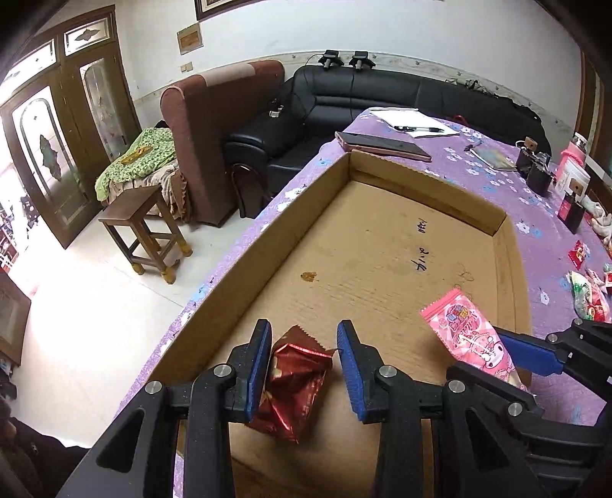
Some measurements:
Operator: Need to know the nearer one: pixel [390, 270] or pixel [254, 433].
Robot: Pixel [254, 433]
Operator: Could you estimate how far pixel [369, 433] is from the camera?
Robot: About 10.6 cm
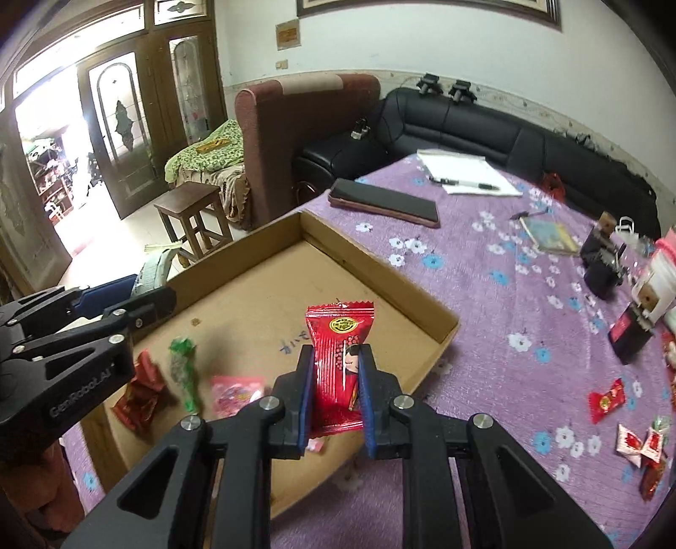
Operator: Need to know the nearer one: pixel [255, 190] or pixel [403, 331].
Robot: Pixel [403, 331]
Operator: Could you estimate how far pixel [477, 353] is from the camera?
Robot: About 20.5 cm
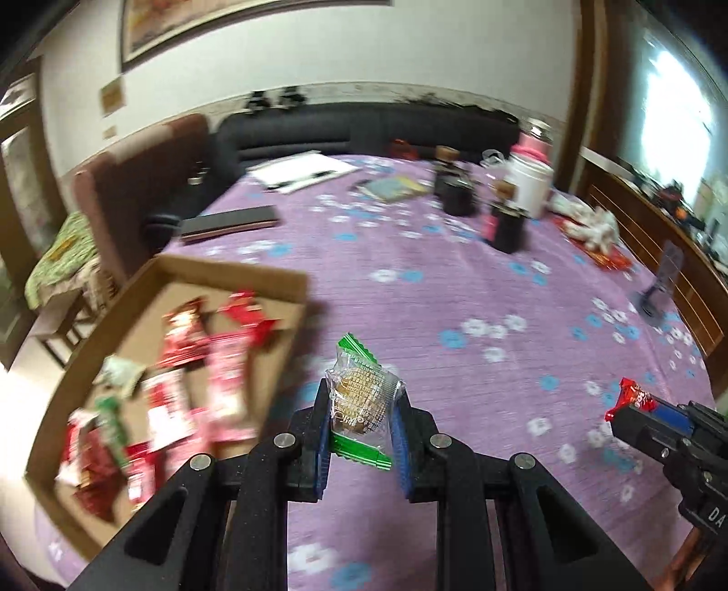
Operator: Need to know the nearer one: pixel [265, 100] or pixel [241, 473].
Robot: Pixel [241, 473]
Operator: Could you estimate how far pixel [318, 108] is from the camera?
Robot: About 118.8 cm
